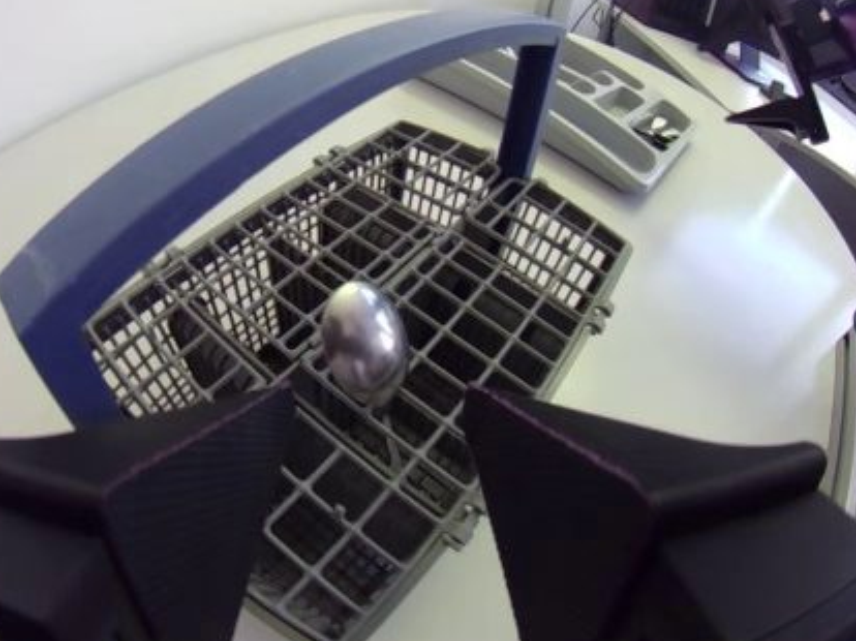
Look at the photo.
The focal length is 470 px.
Query: how wide is the spoon, more than 0.05 m? Write 1 for yes and 0 for no.
Result: 0
Query: Can you estimate how long the spoon is?
Result: Approximately 0.039 m
Query: the depth at the spoon?
Result: Approximately 0.127 m
